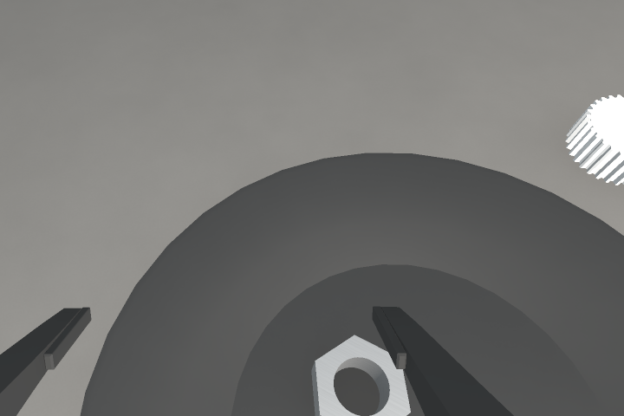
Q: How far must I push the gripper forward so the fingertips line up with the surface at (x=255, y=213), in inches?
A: 3 inches forward.
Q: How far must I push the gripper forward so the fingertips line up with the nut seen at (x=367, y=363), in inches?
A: 1 inch forward.
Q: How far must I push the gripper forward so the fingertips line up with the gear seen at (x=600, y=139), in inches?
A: 4 inches forward.
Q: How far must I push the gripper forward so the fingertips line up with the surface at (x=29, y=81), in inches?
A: 7 inches forward.
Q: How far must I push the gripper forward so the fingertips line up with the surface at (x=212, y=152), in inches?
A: 5 inches forward.
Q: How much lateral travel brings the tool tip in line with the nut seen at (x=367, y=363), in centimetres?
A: Just about 5 centimetres to the right.
